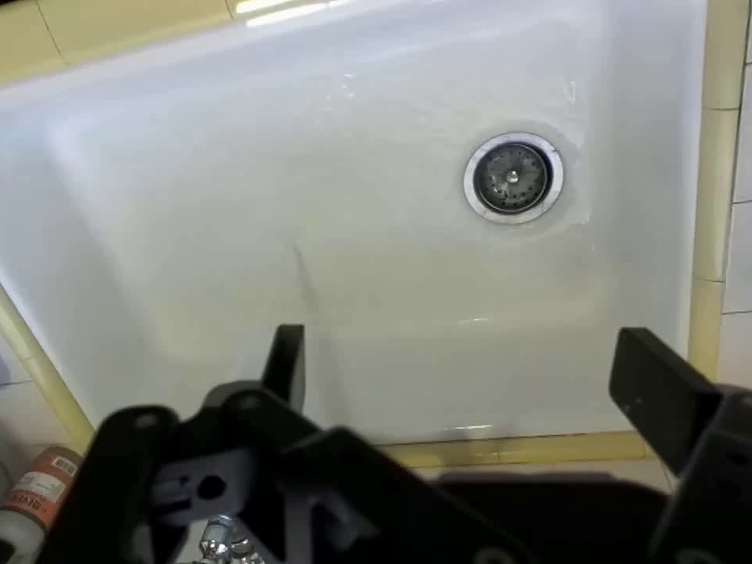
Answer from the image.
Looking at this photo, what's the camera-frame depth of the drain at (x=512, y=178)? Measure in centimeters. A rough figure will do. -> 66 cm
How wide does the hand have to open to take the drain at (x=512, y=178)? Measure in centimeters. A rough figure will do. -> 11 cm
